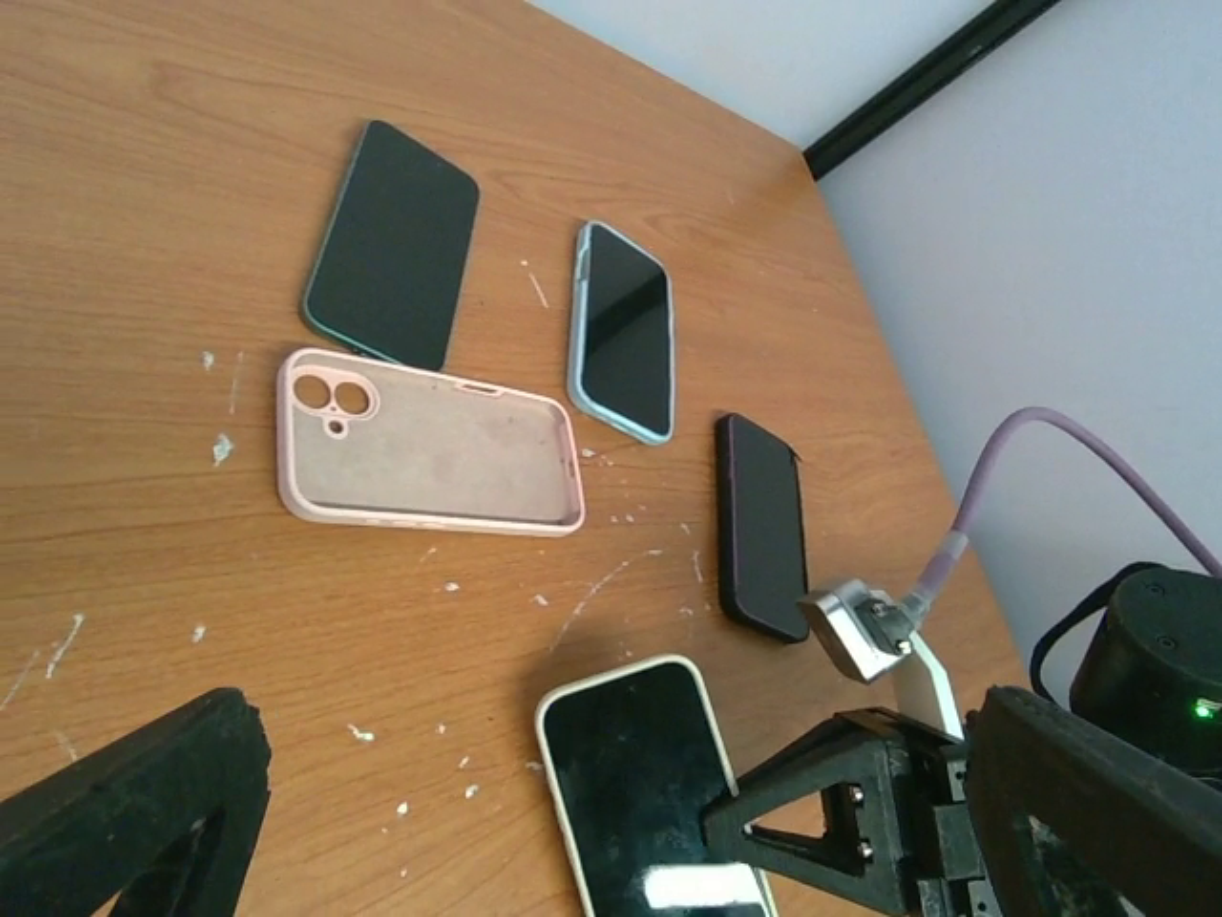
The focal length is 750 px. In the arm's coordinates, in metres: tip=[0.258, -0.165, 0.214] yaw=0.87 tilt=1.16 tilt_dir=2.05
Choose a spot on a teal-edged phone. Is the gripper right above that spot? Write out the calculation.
Teal-edged phone: at (621, 339)
Spot straight below the gripper: (171, 855)
Offset right in the image ≈ 0.167 m
Offset up in the image ≈ 0.295 m
Image right, in the arm's axes = (cos(yaw), sin(yaw)) = (cos(0.87), sin(0.87)) = (0.645, 0.764)
Image up, in the arm's axes = (-sin(yaw), cos(yaw)) = (-0.764, 0.645)
Move = offset right · image right + offset up · image up = 0.167 · (0.645, 0.764) + 0.295 · (-0.764, 0.645) = (-0.118, 0.318) m
New position = tip + move = (0.258, -0.165) + (-0.118, 0.318) = (0.140, 0.153) m
Length of the move = √((-0.118)² + 0.318²) = 0.339 m
Lined up (within 0.02 m)? 0.339 ≥ 0.02, so no
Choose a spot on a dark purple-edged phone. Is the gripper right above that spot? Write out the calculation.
Dark purple-edged phone: at (760, 543)
Spot straight below the gripper: (171, 855)
Offset right in the image ≈ 0.287 m
Offset up in the image ≈ 0.195 m
Image right, in the arm's axes = (cos(yaw), sin(yaw)) = (cos(0.87), sin(0.87)) = (0.645, 0.764)
Image up, in the arm's axes = (-sin(yaw), cos(yaw)) = (-0.764, 0.645)
Move = offset right · image right + offset up · image up = 0.287 · (0.645, 0.764) + 0.195 · (-0.764, 0.645) = (0.036, 0.345) m
New position = tip + move = (0.258, -0.165) + (0.036, 0.345) = (0.294, 0.180) m
Length of the move = √(0.036² + 0.345²) = 0.347 m
Lined up (within 0.02 m)? 0.347 ≥ 0.02, so no
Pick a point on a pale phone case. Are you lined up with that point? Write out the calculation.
Pale phone case: at (413, 447)
Spot straight below the gripper: (171, 855)
Offset right in the image ≈ 0.051 m
Offset up in the image ≈ 0.169 m
Image right, in the arm's axes = (cos(yaw), sin(yaw)) = (cos(0.87), sin(0.87)) = (0.645, 0.764)
Image up, in the arm's axes = (-sin(yaw), cos(yaw)) = (-0.764, 0.645)
Move = offset right · image right + offset up · image up = 0.051 · (0.645, 0.764) + 0.169 · (-0.764, 0.645) = (-0.096, 0.148) m
New position = tip + move = (0.258, -0.165) + (-0.096, 0.148) = (0.162, -0.017) m
Length of the move = √((-0.096)² + 0.148²) = 0.176 m
Lined up (within 0.02 m)? 0.176 ≥ 0.02, so no
